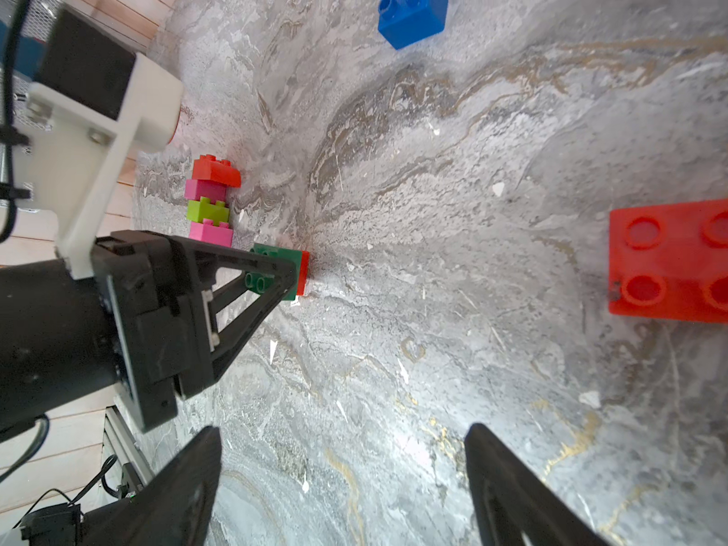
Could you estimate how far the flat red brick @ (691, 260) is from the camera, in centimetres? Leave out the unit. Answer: 9.2
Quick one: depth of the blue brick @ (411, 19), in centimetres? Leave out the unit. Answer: 16.3
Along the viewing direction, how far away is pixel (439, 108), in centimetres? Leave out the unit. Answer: 16.8
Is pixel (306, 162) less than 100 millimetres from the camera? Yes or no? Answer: no
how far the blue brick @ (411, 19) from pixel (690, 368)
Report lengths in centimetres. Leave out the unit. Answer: 18.4
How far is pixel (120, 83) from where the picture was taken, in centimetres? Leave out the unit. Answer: 11.4
